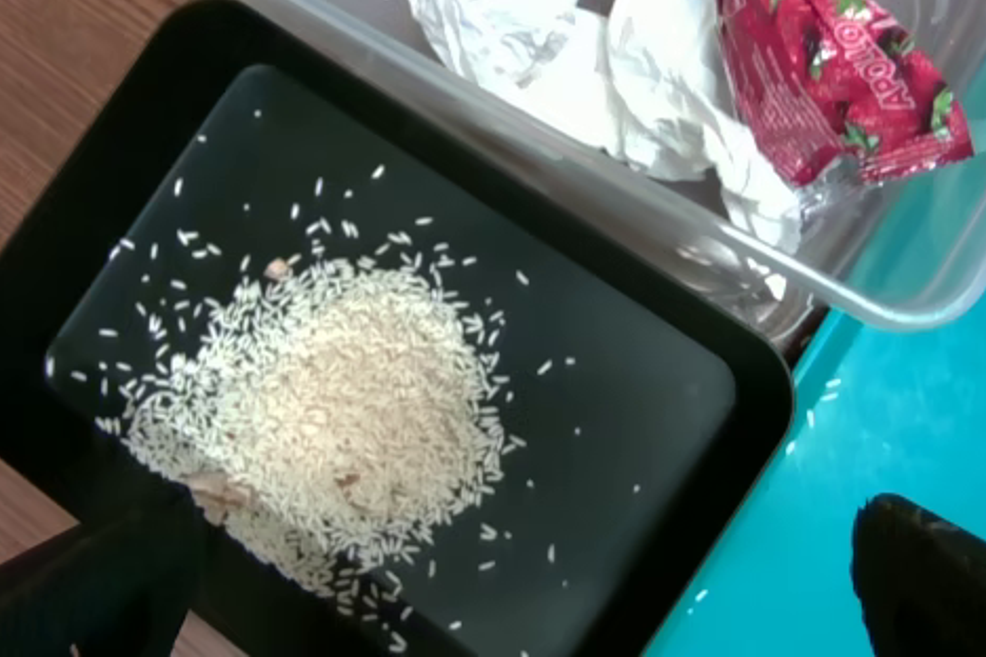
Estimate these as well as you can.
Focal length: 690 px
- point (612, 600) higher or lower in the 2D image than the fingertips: lower
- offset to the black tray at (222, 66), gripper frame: left 13 centimeters / up 3 centimeters / forward 22 centimeters
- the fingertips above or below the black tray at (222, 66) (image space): below
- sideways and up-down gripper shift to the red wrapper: right 10 centimeters / up 3 centimeters
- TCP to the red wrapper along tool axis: 14 centimeters
